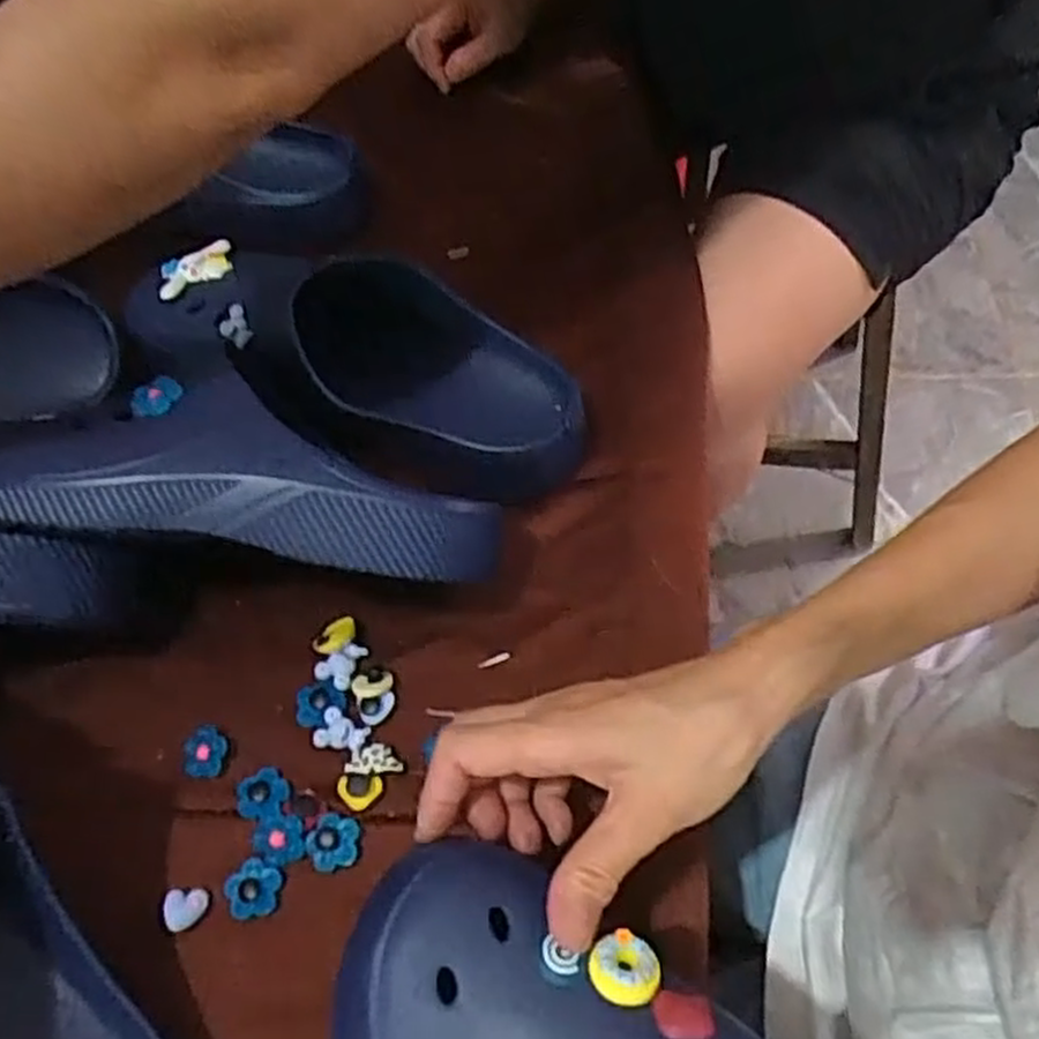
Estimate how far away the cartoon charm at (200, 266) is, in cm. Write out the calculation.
Opposite edges: (160, 286), (229, 255)
Actual size ≈ 4.7 cm
Size in the image = √((229 - 160)² + (286 - 255)²) = 76 px
Focal length ≈ 900 px
Depth = focal length · actual size / size in the image = 900 · 4.7 / 76 = 55.7 cm
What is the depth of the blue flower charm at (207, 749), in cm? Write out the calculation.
Opposite edges: (208, 724), (208, 779)
Actual size ≈ 2.7 cm
Size in the image = 779 - 724 = 55 px
Depth = focal length · actual size / size in the image = 900 · 2.7 / 55 = 44.2 cm
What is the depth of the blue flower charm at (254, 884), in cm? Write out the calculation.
Opposite edges: (254, 856), (254, 919)
Actual size ≈ 2.9 cm
Size in the image = 919 - 856 = 63 px
Depth = focal length · actual size / size in the image = 900 · 2.9 / 63 = 41.4 cm
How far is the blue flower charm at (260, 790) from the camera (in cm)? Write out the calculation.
Opposite edges: (235, 793), (291, 793)
Actual size ≈ 2.7 cm
Size in the image = 291 - 235 = 56 px
Depth = focal length · actual size / size in the image = 900 · 2.7 / 56 = 43.4 cm
